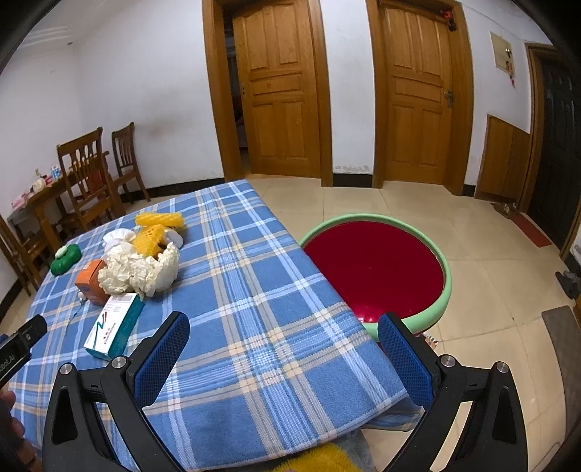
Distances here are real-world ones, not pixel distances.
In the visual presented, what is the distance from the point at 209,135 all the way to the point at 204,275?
1915 mm

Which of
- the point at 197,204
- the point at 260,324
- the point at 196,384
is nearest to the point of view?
the point at 196,384

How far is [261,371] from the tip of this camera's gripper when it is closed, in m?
0.075

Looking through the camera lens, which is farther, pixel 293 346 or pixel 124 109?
pixel 124 109

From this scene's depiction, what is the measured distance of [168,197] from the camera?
2.140 m

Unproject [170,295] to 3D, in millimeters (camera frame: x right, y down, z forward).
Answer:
(-140, 57, 244)

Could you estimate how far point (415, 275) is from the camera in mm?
352

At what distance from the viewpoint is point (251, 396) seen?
14.5 centimetres

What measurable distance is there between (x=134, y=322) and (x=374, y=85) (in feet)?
6.401

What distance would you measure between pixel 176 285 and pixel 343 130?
1.769 meters

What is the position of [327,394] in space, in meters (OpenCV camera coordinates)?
(0.031, 0.109, 0.141)

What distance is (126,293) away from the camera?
0.743 ft

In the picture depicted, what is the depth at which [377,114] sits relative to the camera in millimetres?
1458

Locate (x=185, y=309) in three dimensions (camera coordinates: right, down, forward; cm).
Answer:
(-11.1, 6.8, 22.4)

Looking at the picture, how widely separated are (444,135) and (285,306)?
2.375 m

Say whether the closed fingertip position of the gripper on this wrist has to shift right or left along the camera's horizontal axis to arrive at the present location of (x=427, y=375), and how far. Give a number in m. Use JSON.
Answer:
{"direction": "right", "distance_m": 0.048}

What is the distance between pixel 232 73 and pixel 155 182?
4.805ft

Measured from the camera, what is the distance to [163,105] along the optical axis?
157.2cm

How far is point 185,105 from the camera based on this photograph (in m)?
1.582

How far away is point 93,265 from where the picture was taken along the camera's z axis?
0.219 metres

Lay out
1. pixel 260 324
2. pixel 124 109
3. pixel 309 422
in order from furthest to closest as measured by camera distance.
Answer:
1. pixel 124 109
2. pixel 260 324
3. pixel 309 422

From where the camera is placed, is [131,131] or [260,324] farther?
[131,131]

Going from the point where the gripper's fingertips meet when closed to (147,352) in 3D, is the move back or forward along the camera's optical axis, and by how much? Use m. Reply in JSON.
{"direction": "back", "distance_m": 0.060}

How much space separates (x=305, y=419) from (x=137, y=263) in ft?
0.760

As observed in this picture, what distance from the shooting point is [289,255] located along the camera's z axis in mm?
282

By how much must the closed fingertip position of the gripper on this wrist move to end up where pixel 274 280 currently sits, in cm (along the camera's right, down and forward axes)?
(-1.4, -0.1, 12.0)
